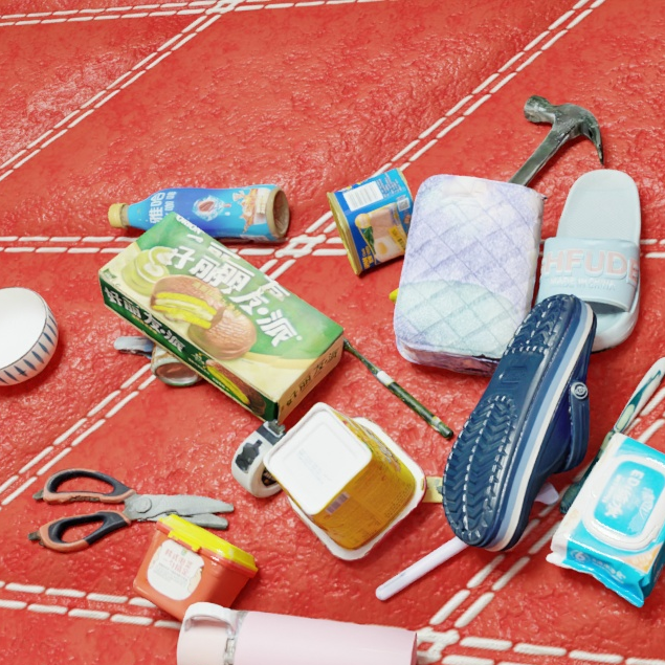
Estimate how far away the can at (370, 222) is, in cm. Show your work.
Opposite edges: (362, 181), (392, 260)
Physical span: about 9.2 cm
Span in pixels = sqrt((392 - 362)^2 + (260 - 181)^2) = 85 px
Focal length: about 960 px
Distance = focal length * physical span / span in pixels = 960 * 9.2 / 85 = 103.9 cm
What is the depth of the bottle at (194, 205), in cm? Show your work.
Opposite edges: (108, 213), (289, 213)
Physical span: about 21.5 cm
Span in pixels = 289 - 108 = 181 px
Distance = focal length * physical span / span in pixels = 960 * 21.5 / 181 = 114.0 cm
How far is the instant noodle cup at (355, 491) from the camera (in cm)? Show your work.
Opposite edges: (295, 424), (393, 526)
Physical span: about 12.7 cm
Span in pixels = sqrt((393 - 295)^2 + (526 - 424)^2) = 141 px
Distance = focal length * physical span / span in pixels = 960 * 12.7 / 141 = 86.5 cm
